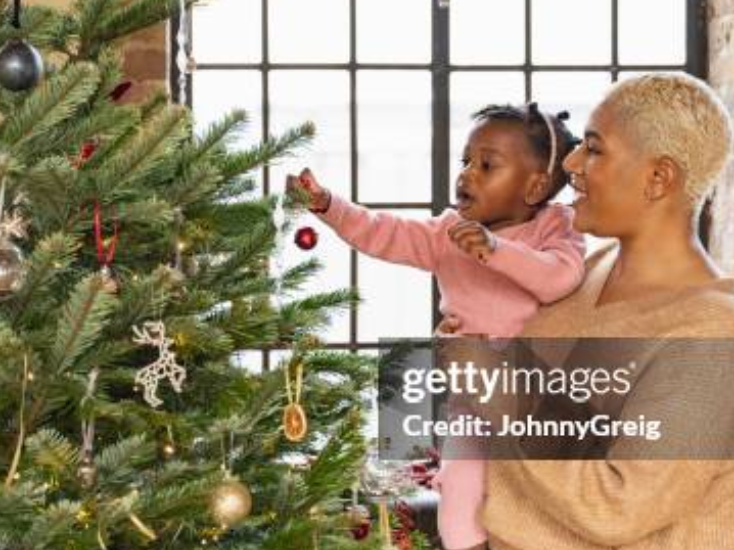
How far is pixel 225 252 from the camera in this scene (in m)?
2.14

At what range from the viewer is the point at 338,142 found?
4954 mm

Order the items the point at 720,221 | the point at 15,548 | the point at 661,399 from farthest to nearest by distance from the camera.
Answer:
1. the point at 720,221
2. the point at 661,399
3. the point at 15,548

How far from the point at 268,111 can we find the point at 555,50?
2.72ft

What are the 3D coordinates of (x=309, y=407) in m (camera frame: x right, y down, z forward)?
(-0.07, 0.16, 2.16)

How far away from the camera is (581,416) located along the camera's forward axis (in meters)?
2.14

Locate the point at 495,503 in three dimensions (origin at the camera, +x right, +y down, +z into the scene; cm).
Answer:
(16, 28, 222)

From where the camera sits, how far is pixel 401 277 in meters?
4.98

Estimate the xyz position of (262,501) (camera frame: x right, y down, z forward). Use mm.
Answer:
(-121, 263, 2059)

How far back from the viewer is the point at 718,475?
2.10m

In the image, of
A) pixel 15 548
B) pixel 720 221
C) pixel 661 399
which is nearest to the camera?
pixel 15 548

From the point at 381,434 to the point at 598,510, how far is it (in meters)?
1.39

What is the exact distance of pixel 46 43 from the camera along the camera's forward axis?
2062 mm

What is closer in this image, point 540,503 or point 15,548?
point 15,548

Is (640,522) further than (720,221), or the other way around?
(720,221)

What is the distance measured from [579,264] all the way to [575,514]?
0.44 meters

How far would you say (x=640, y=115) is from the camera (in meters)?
2.12

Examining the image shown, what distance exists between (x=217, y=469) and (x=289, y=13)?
321 centimetres

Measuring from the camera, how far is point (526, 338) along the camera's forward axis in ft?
7.46

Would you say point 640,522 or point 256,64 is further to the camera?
point 256,64

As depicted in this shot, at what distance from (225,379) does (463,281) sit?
63 cm

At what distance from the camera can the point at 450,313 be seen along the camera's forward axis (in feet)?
8.53

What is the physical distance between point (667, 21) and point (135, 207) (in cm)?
342
